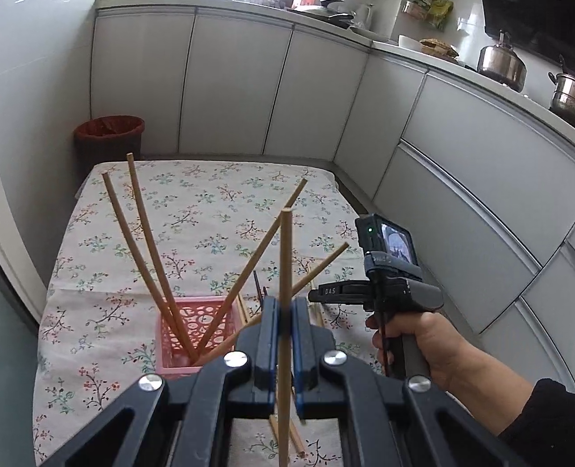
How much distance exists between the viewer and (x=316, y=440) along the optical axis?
0.779 ft

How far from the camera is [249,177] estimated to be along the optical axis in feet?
2.033

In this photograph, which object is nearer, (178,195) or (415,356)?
(415,356)

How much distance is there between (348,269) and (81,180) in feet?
3.075

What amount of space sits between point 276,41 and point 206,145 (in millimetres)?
544

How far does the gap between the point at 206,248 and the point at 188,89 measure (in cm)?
82.5

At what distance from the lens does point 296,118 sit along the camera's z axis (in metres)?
1.194

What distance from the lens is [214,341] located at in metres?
0.268

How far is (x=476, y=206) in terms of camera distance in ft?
2.348

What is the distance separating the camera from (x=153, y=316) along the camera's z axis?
31.2cm

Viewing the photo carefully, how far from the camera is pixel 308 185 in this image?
0.659 m

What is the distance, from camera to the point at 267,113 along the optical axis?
1.130m

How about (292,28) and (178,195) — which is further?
(292,28)

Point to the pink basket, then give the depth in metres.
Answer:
(193, 329), 0.263 metres

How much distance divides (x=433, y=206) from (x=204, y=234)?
79.7 cm

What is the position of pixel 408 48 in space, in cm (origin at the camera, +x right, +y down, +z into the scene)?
(51.2, -78.1, 87.9)

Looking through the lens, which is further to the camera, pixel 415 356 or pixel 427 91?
pixel 427 91

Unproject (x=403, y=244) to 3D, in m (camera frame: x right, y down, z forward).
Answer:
(0.136, 0.013, 0.303)
